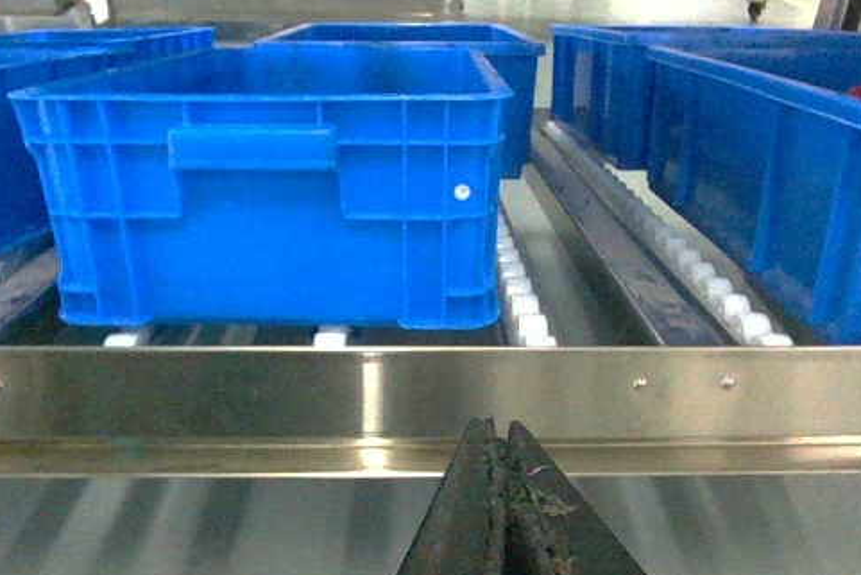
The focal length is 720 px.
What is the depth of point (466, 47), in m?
0.829
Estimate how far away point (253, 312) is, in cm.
50.0
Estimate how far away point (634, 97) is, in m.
0.908
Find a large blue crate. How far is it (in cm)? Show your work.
Location: (265, 183)
Opposite edges: (43, 183), (496, 186)
Span in pixels = √((496 − 43)² + (186 − 183)²) = 453 px
Actual span ≈ 29.7 cm
Distance = focal length × actual span / span in pixels = 720 × 29.7 / 453 = 47.2 cm
